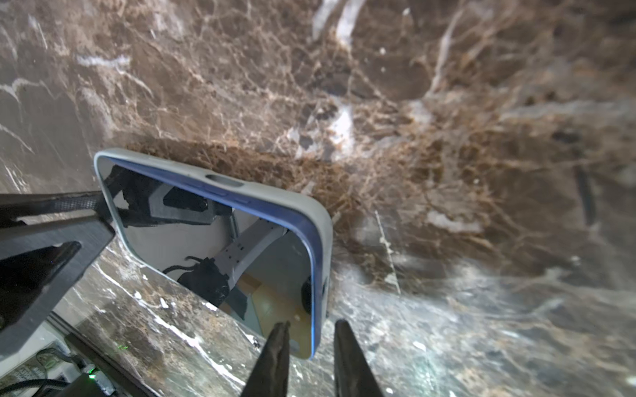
the spot at 372,65 observed depth ... 8 cm
lens-to-spot at 361,202 distance ... 9 cm
how much farther the spot at 171,319 is than the spot at 581,149 ... 14 cm
closer to viewer the spot at 441,199 vs the spot at 195,106 ... the spot at 441,199
the spot at 243,20 camera depth ... 9 cm
the spot at 361,202–the spot at 195,106 distance ... 8 cm
